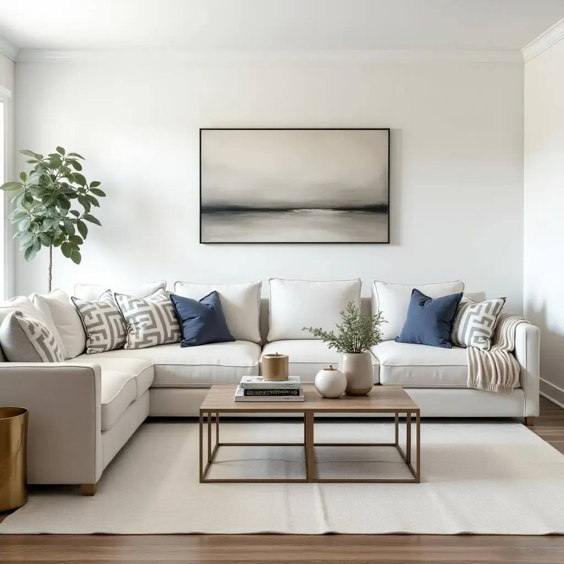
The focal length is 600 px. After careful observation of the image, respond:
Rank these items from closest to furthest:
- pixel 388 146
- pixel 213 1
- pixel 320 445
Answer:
pixel 320 445, pixel 213 1, pixel 388 146

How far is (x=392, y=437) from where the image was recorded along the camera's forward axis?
3592 millimetres

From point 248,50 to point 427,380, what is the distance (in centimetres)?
301

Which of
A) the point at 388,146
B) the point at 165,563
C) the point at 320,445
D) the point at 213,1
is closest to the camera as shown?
the point at 165,563

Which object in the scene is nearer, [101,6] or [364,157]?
[101,6]

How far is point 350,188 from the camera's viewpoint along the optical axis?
5043mm

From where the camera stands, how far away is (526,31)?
4547mm

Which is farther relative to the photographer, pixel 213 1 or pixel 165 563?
pixel 213 1

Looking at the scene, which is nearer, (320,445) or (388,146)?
(320,445)

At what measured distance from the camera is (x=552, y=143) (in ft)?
15.0

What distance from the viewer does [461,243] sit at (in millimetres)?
5098

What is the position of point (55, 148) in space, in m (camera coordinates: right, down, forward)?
(-1.91, -1.12, 5.09)

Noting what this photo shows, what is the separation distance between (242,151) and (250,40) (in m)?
0.86

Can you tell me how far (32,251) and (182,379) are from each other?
1.68 metres

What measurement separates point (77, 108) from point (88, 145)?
315mm

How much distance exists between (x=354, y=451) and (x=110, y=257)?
2.80 m

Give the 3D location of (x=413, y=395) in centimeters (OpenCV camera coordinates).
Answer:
(85, 73, 387)

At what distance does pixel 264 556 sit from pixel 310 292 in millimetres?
2605

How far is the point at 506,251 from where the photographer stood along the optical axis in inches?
201

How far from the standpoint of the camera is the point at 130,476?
296 cm

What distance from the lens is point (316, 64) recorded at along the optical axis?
5027 millimetres

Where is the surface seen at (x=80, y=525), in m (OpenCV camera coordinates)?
(-0.81, 0.97, 2.41)

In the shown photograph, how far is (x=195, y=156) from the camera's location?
16.6ft
